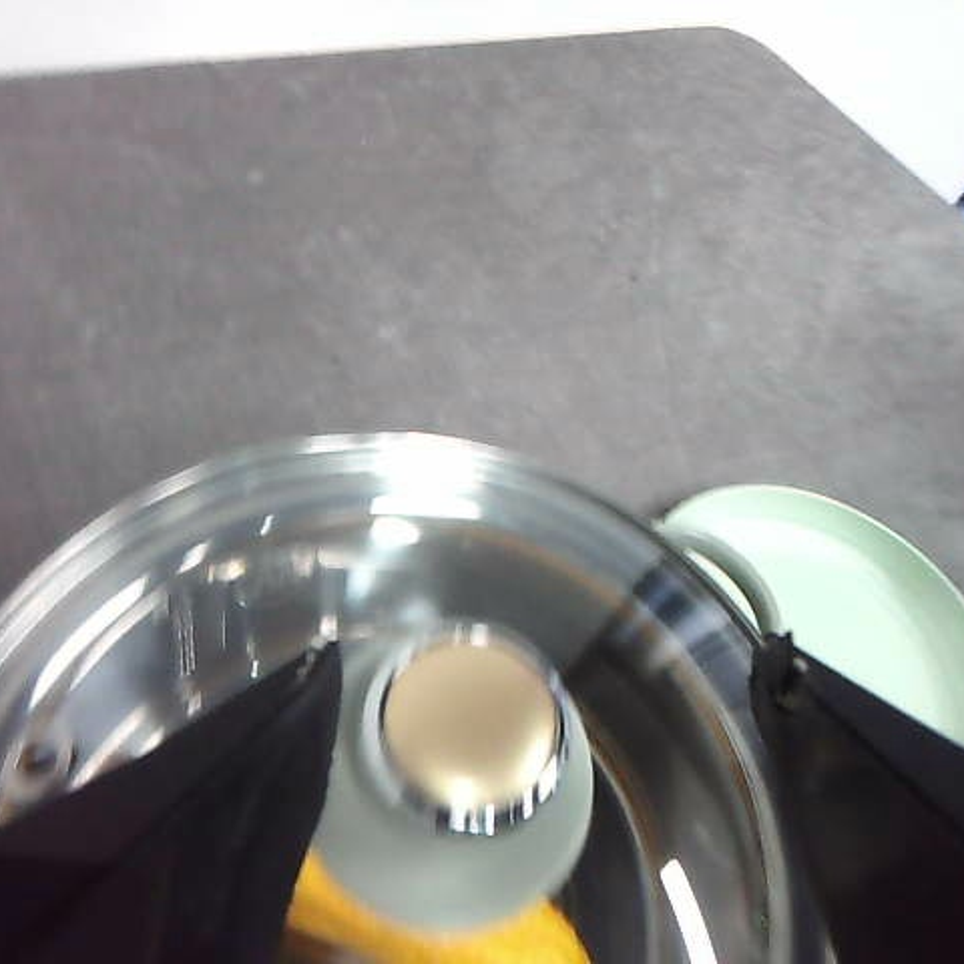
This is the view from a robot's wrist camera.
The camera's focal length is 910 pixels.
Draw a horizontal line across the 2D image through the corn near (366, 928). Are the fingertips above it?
yes
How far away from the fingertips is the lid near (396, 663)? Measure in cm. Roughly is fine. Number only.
8
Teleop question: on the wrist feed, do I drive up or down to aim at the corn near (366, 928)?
down
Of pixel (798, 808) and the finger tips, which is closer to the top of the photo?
the finger tips
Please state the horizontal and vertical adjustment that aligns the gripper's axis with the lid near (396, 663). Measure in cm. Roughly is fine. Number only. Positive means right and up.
(-3, -4)
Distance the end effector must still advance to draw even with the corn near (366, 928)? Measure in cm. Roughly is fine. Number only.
4
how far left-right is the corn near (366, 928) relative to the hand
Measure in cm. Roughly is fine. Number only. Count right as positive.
-4
